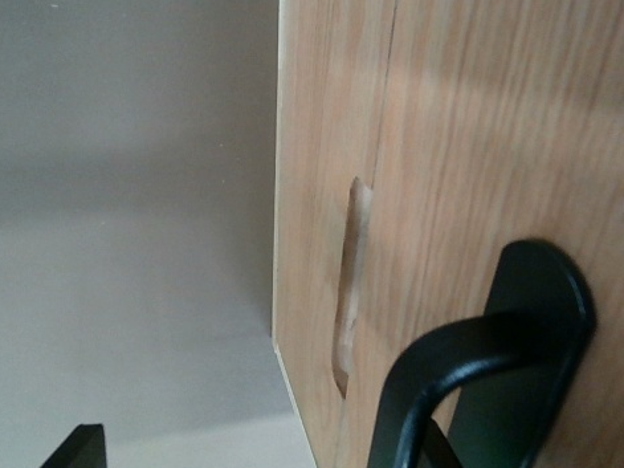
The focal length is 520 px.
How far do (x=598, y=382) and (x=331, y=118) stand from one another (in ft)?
0.56

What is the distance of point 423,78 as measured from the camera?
16.2cm

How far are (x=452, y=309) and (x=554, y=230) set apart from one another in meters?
0.05

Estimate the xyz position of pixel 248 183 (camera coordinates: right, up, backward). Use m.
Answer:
(-0.046, 0.036, -0.370)

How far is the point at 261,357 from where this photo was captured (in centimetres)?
46.0

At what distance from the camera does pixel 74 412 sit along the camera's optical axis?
0.43 m

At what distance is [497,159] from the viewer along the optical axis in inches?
5.14

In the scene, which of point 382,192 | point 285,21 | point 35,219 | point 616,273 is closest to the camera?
point 616,273

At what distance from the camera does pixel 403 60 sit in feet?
0.57

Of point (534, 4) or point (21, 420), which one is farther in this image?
point (21, 420)

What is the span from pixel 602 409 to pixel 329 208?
0.17m

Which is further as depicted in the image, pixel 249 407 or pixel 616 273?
pixel 249 407

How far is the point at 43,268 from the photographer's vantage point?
356 millimetres

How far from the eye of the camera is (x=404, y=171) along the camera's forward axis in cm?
18.0

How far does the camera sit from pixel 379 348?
217 millimetres

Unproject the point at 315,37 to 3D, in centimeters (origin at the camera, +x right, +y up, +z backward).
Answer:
(0.2, 9.8, -25.9)

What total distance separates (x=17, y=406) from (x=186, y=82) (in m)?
0.30
